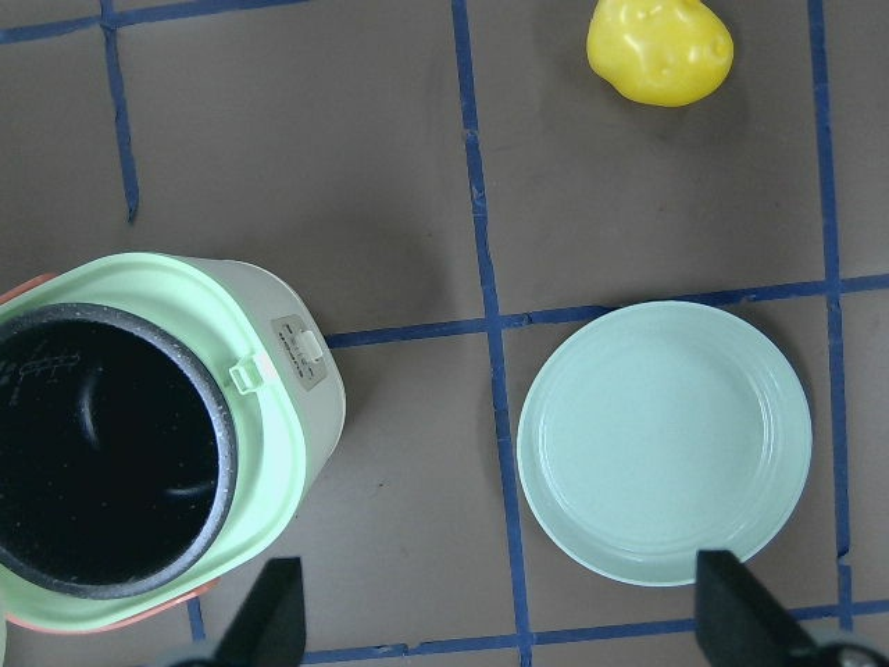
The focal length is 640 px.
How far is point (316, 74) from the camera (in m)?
0.44
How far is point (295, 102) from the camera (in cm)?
44.7
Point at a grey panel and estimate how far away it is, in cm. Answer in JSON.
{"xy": [295, 353], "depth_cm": 34.6}
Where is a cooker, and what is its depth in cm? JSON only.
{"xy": [153, 446], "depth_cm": 40.9}
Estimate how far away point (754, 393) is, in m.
0.45
